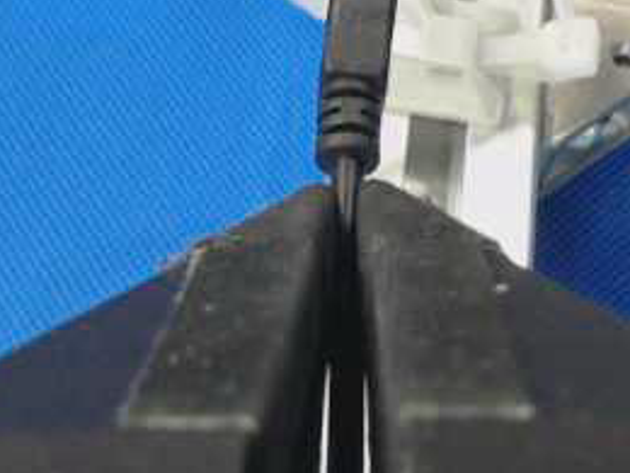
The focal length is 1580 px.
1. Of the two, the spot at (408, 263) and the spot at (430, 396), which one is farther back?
the spot at (408, 263)
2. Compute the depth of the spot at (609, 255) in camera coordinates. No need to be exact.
roughly 0.23 m
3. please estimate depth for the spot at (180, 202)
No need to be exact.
roughly 0.24 m
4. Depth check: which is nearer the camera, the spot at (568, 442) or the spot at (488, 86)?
the spot at (568, 442)
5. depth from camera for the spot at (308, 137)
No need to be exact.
roughly 0.24 m
